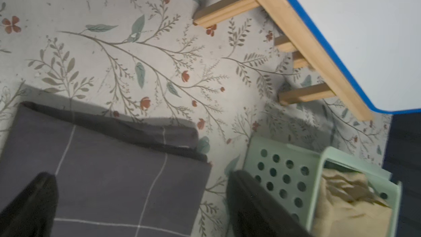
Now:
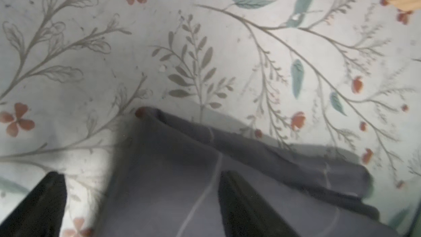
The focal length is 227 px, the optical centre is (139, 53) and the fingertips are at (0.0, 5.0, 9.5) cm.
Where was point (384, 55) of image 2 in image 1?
[201, 56]
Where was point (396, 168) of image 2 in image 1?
[224, 130]
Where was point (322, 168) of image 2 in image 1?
[161, 131]
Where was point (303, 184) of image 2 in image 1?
[146, 142]
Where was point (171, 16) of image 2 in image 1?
[40, 39]
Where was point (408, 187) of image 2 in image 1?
[234, 142]
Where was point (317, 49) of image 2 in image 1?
[152, 55]
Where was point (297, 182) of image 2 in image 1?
[141, 142]
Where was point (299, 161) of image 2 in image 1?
[144, 128]
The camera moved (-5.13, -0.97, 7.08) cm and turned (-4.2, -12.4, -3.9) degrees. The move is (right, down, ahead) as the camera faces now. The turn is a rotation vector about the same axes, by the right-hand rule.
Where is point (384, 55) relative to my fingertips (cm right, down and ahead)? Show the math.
In image 1: (201, 56)
Lens distortion: small
Corrected for the turn = (201, 56) rotated by (4.2, 12.4, 3.9) degrees = (258, 45)
Parallax in x = 258 - 384 = -126 px
Pixels from centre = 258 - 139 = 119 px
Depth = (focal length × move right - pixels from centre × move ahead) / parallax = (227 × (-5.13) - 119 × 7.08) / (-126) = (-1164.51 - 842.52) / (-126) = -2007.03 / (-126) = 15.9 cm
Right of the camera = (x - centre x) × depth / focal length = (384 - 139) × 15.9 / 227 = 17.2 cm
Down from the camera = (y - centre y) × depth / focal length = (55 - 53) × 15.9 / 227 = 0.1 cm
From the fingertips = (right, down, depth) - fingertips = (17.2, 0.1, 15.9) - (0.0, 5.0, 9.5) = (17.2, -4.9, 6.4) cm
Between the fingers? no
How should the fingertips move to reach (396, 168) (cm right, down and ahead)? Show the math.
In image 1: (224, 130)
Lens distortion: small
Corrected for the turn = (224, 130) rotated by (4.2, 12.4, 3.9) degrees = (277, 127)
Parallax in x = 277 - 396 = -119 px
Pixels from centre = 277 - 139 = 138 px
Depth = (focal length × move right - pixels from centre × move ahead) / parallax = (227 × (-5.13) - 138 × 7.08) / (-119) = (-1164.51 - 977.04) / (-119) = -2141.55 / (-119) = 18.0 cm
Right of the camera ≈ 20.5 cm
Down from the camera ≈ 8.6 cm
From the fingertips = (right, down, depth) - fingertips = (20.5, 8.6, 18.0) - (0.0, 5.0, 9.5) = (20.5, 3.6, 8.5) cm
Between the fingers? no
